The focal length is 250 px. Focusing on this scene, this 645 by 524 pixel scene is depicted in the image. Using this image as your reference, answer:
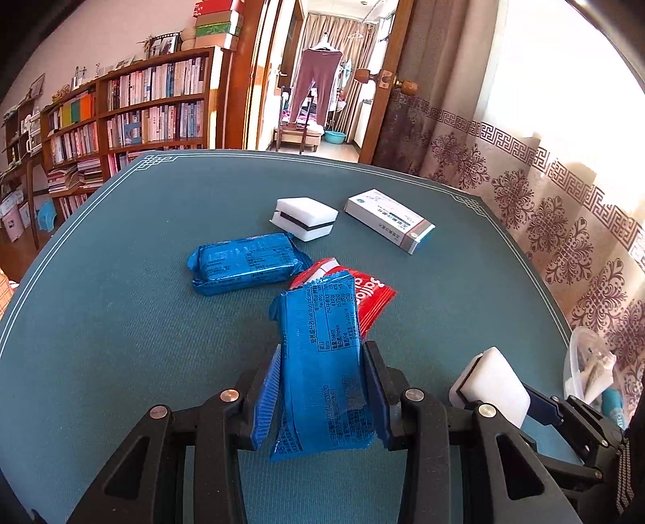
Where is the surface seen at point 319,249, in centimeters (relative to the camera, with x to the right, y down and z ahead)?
(-0.6, -3.4, 24.6)

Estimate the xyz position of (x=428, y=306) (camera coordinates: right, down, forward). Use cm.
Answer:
(9.8, 2.2, 22.0)

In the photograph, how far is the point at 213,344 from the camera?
0.157m

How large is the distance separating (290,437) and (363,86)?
450.5cm

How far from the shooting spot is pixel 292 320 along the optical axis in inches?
4.90

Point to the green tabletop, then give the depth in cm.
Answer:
[120, 322], 14.6 cm

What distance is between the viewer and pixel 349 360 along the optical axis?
0.113 meters

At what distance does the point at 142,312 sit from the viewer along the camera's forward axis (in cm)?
15.8

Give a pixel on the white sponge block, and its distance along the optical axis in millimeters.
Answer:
(489, 382), 119 millimeters

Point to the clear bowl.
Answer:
(584, 362)

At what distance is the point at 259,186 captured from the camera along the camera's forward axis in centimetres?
31.6

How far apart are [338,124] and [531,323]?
4.298 meters

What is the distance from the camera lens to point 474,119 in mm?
516

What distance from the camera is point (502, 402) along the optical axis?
0.362ft

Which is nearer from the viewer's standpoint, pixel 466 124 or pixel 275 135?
pixel 466 124

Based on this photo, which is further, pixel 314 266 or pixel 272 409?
pixel 314 266

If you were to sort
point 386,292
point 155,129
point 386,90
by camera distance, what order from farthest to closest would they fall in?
point 155,129, point 386,90, point 386,292

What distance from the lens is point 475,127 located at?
50.9 centimetres

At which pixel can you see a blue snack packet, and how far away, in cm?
(322, 362), 11.2 cm

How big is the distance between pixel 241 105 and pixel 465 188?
120.8 centimetres

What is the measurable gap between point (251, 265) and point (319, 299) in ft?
0.252
